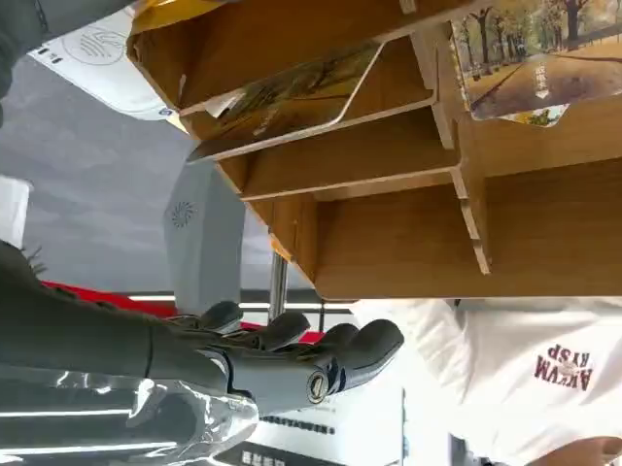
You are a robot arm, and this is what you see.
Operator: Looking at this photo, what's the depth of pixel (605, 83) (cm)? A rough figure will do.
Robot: About 19cm
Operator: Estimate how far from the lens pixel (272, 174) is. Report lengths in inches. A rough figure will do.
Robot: About 9in
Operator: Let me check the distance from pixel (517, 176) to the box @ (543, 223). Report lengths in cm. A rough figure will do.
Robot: About 3cm
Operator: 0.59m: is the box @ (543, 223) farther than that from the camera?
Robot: No
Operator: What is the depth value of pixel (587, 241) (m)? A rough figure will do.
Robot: About 0.23m
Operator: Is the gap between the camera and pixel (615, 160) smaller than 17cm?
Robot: No
